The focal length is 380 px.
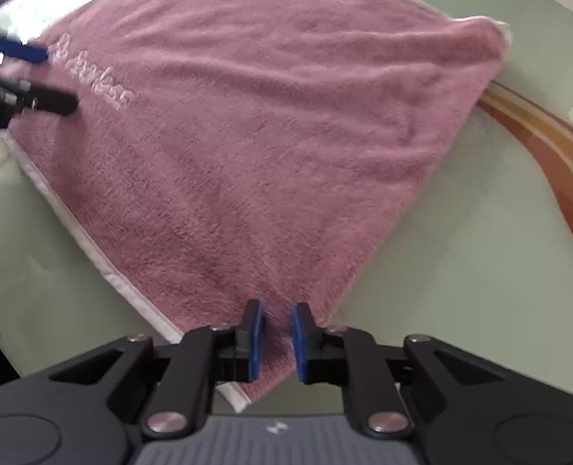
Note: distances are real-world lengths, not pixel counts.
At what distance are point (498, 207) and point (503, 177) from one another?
0.029m

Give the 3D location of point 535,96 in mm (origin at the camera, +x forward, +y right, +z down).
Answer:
(289, 241, -131)

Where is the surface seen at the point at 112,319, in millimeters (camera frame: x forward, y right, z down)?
(181, -92, 46)

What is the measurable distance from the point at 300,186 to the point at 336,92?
69 mm

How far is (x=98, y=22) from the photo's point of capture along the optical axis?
0.909 feet

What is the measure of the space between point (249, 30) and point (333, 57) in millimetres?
64

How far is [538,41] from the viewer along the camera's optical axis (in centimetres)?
33.5

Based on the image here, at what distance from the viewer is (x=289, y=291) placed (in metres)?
0.163

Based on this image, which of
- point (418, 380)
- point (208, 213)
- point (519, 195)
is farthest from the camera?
point (519, 195)

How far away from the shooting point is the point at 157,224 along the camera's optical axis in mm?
177

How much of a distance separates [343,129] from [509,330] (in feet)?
0.524

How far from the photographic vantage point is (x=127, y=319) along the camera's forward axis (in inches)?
7.06

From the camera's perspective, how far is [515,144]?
0.859 feet

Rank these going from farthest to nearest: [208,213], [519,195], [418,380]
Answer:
[519,195], [208,213], [418,380]

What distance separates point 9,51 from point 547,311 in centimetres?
46.7

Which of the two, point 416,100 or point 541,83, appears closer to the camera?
point 416,100

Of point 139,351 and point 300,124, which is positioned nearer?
point 139,351

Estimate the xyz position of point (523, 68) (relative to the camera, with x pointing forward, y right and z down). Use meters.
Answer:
(0.307, 0.246, -0.170)

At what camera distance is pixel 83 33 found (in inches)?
10.66

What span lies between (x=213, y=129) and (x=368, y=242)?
104 millimetres

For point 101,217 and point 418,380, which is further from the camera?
point 101,217

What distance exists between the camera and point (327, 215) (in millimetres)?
180

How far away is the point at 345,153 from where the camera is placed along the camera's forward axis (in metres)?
0.195
